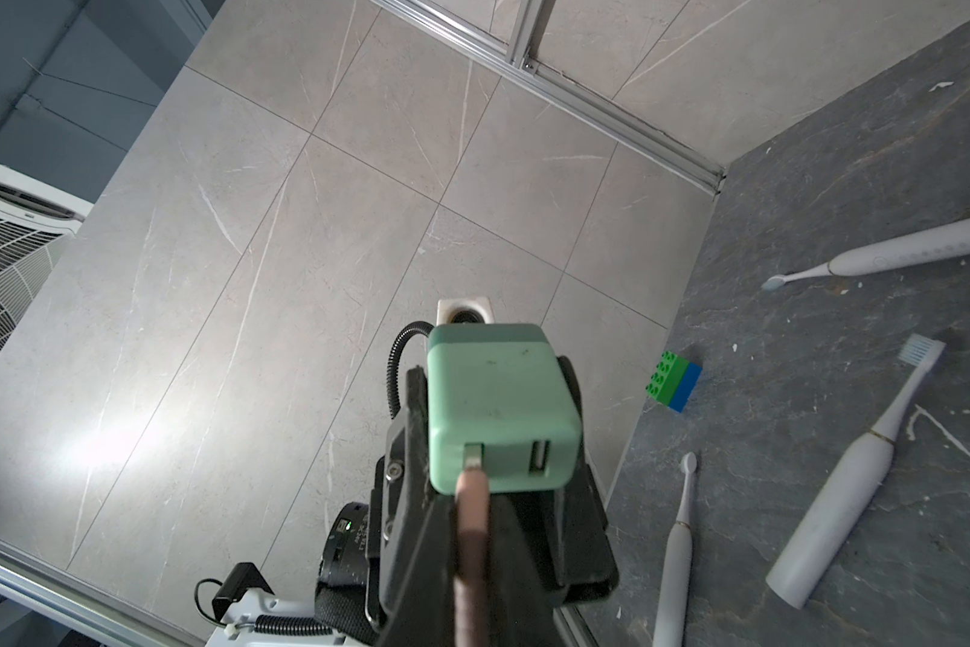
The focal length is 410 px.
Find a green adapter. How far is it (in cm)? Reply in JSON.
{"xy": [499, 394], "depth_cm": 10.9}
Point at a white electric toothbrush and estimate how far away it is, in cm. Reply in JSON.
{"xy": [861, 469], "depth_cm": 29.7}
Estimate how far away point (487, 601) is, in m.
0.07
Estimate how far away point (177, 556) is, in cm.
59.1
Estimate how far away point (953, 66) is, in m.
0.39
